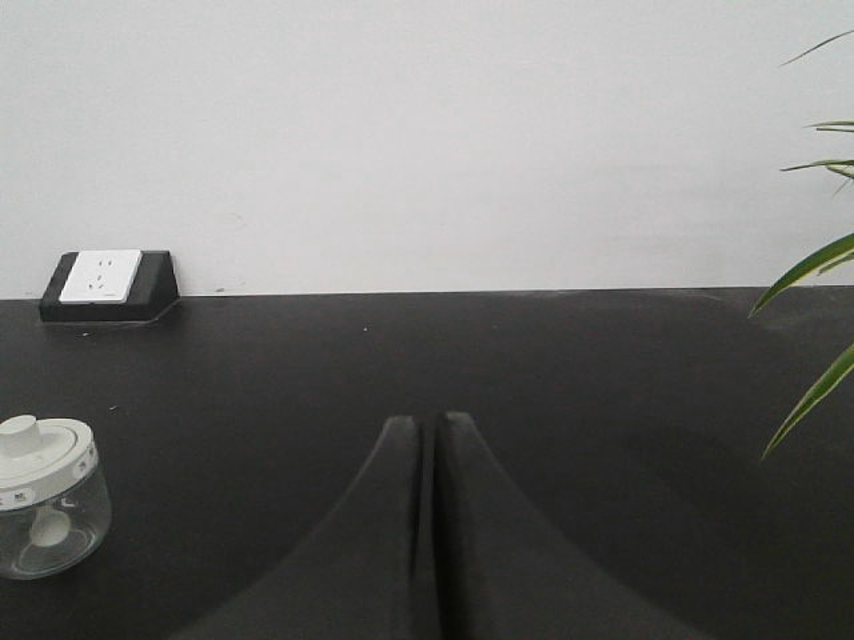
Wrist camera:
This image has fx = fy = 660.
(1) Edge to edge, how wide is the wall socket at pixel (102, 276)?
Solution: 0.087 metres
